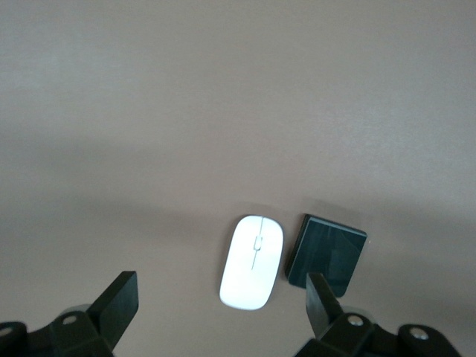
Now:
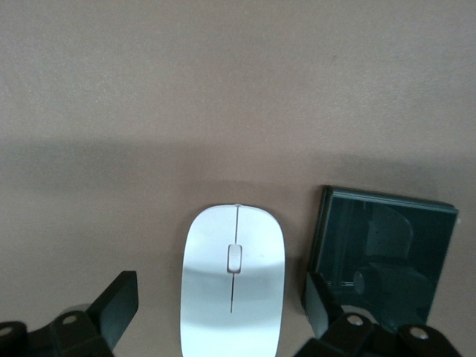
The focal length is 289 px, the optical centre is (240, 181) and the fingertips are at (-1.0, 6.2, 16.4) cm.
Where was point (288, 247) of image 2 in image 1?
[284, 243]
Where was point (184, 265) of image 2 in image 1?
[231, 243]
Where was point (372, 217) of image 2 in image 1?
[328, 234]
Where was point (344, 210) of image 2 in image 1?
[314, 229]
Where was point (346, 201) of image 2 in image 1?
[316, 223]
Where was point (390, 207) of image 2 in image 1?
[337, 230]
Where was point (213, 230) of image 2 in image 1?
[249, 227]
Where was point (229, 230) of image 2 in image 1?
[257, 228]
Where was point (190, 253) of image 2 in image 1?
[236, 238]
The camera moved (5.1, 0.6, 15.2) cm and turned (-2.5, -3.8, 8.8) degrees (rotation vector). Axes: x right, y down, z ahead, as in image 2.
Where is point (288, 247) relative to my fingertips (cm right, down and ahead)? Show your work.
In image 1: (284, 243)
Lens distortion: small
Corrected for the turn = (284, 243) rotated by (2.5, 3.8, -8.8) degrees = (311, 222)
Shift in y = 222 - 247 = -25 px
Pixels from centre = 222 - 181 = 41 px
Depth = (focal length * move down - pixels from centre * move ahead) / shift = (289 * 0.6 - 41 * 15.2) / (-25) = (173.4 - 623.2) / (-25) = -449.8 / (-25) = 18.0 cm
Right of the camera = (x - centre x) * depth / focal length = (288 - 240) * 18.0 / 289 = 3.0 cm
Down from the camera = (y - centre y) * depth / focal length = (247 - 181) * 18.0 / 289 = 4.1 cm
From the fingertips = (right, down, depth) - fingertips = (3.0, 4.1, 18.0) - (-1.0, 6.2, 16.4) = (4.0, -2.1, 1.6) cm
Between the fingers? no
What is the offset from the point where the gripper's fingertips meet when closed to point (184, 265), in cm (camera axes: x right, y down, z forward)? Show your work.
In image 1: (231, 243)
Lens distortion: small
Corrected for the turn = (231, 243) rotated by (2.5, 3.8, -8.8) degrees = (259, 229)
Shift in x = 259 - 184 = 75 px
Pixels from centre = 259 - 240 = 19 px
Depth = (focal length * move right - pixels from centre * move ahead) / shift = (289 * 5.1 - 19 * 15.2) / 75 = (1473.9 - 288.8) / 75 = 1185.1 / 75 = 15.8 cm
Right of the camera = (x - centre x) * depth / focal length = (184 - 240) * 15.8 / 289 = -3.1 cm
Down from the camera = (y - centre y) * depth / focal length = (265 - 181) * 15.8 / 289 = 4.6 cm
From the fingertips = (right, down, depth) - fingertips = (-3.1, 4.6, 15.8) - (-1.0, 6.2, 16.4) = (-2.1, -1.6, -0.6) cm
Between the fingers? maybe
